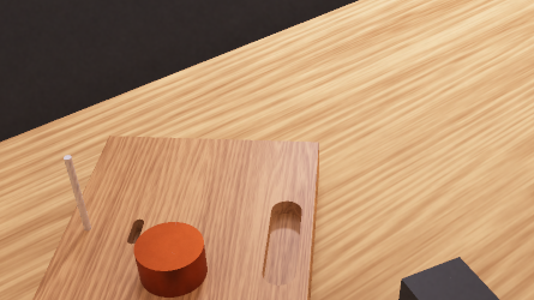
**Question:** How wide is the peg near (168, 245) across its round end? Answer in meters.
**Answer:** about 0.05 m

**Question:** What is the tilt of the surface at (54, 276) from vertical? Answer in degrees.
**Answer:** about 90 deg

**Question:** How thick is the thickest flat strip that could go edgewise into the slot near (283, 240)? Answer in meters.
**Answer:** about 0.02 m

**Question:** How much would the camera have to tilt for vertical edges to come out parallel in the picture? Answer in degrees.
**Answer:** about 36 deg

